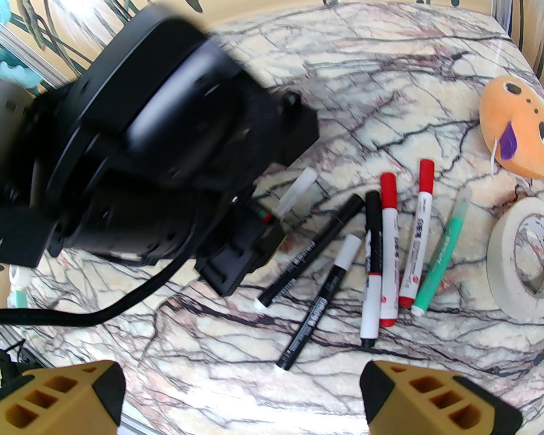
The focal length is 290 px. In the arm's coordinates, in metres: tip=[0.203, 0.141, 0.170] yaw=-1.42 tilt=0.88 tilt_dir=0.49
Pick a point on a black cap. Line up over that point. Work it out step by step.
Black cap: pixel (373, 207)
Where the gripper would land: (319, 330)
Gap right in the picture ≈ 0.061 m
Gap up in the picture ≈ 0.108 m
Picture right, in the arm's axes = (cos(yaw), sin(yaw)) = (cos(-1.42), sin(-1.42)) = (0.150, -0.989)
Picture up, in the arm's axes = (-sin(yaw), cos(yaw)) = (0.989, 0.150)
Move = gap right × picture right + gap up × picture up = 0.061 × (0.150, -0.989) + 0.108 × (0.989, 0.150) = (0.116, -0.044) m
New position = tip + move = (0.203, 0.141) + (0.116, -0.044) = (0.319, 0.097) m
Length of the move = √(0.116² + (-0.044)²) = 0.124 m
Lined up to begin with (within 0.02 m)? 0.124 ≥ 0.02, so no
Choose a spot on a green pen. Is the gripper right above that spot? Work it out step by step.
Green pen: pixel (442, 251)
Where the gripper would land: (319, 330)
Gap right in the picture ≈ 0.123 m
Gap up in the picture ≈ 0.057 m
Picture right, in the arm's axes = (cos(yaw), sin(yaw)) = (cos(-1.42), sin(-1.42)) = (0.150, -0.989)
Picture up, in the arm's axes = (-sin(yaw), cos(yaw)) = (0.989, 0.150)
Move = gap right × picture right + gap up × picture up = 0.123 × (0.150, -0.989) + 0.057 × (0.989, 0.150) = (0.075, -0.113) m
New position = tip + move = (0.203, 0.141) + (0.075, -0.113) = (0.278, 0.028) m
Length of the move = √(0.075² + (-0.113)²) = 0.136 m
Lined up (within 0.02 m)? 0.136 ≥ 0.02, so no
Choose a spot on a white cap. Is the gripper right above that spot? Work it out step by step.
White cap: pixel (303, 182)
Where the gripper would land: (319, 330)
Gap right in the picture ≈ -0.005 m
Gap up in the picture ≈ 0.145 m
Picture right, in the arm's axes = (cos(yaw), sin(yaw)) = (cos(-1.42), sin(-1.42)) = (0.150, -0.989)
Picture up, in the arm's axes = (-sin(yaw), cos(yaw)) = (0.989, 0.150)
Move = gap right × picture right + gap up × picture up = -0.005 × (0.150, -0.989) + 0.145 × (0.989, 0.150) = (0.143, 0.027) m
New position = tip + move = (0.203, 0.141) + (0.143, 0.027) = (0.346, 0.168) m
Length of the move = √(0.143² + 0.027²) = 0.146 m
Lined up (within 0.02 m)? 0.146 ≥ 0.02, so no
